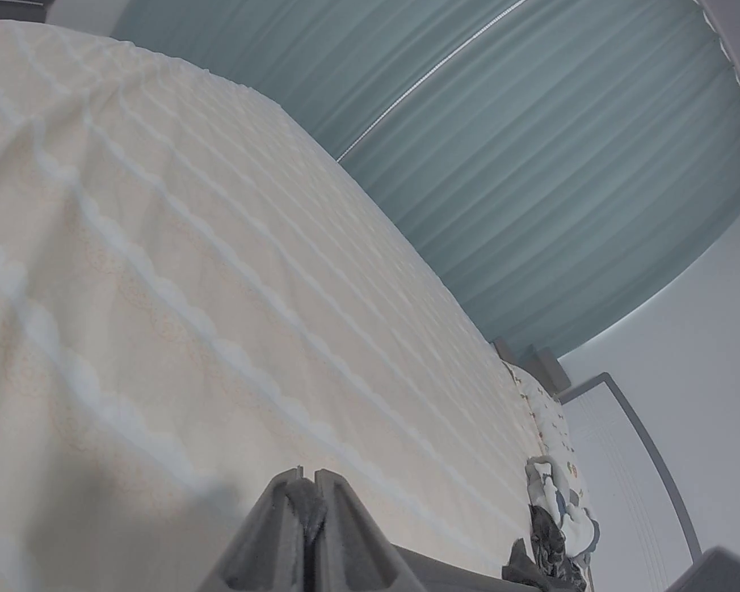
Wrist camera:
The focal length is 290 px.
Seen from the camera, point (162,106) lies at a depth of 0.289 m.
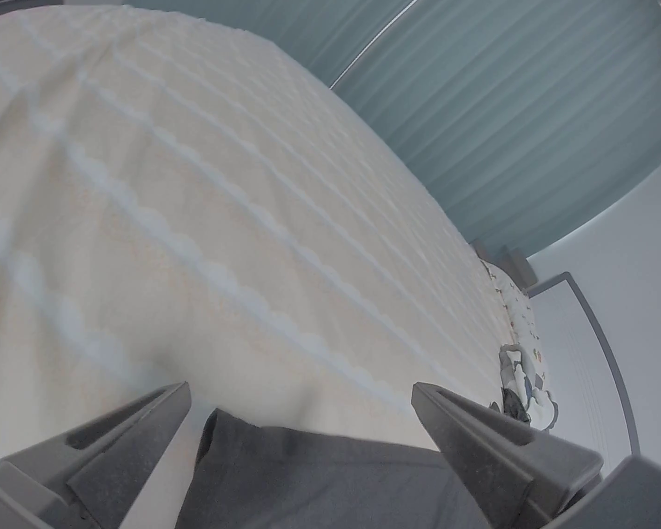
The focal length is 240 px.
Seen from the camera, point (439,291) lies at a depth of 0.447 m.
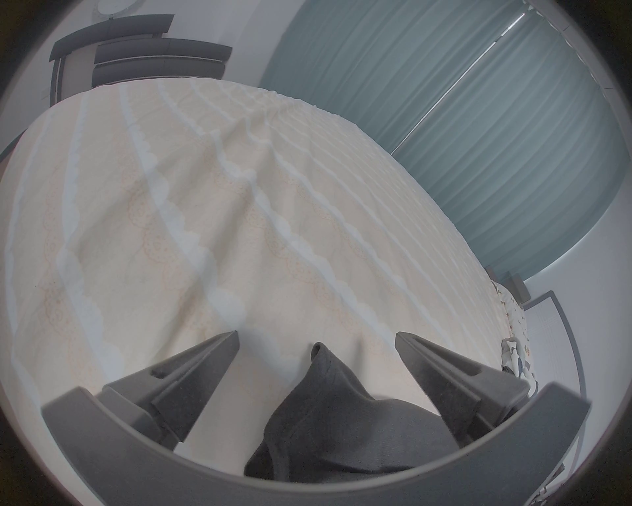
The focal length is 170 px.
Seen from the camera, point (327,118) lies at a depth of 0.588 m.
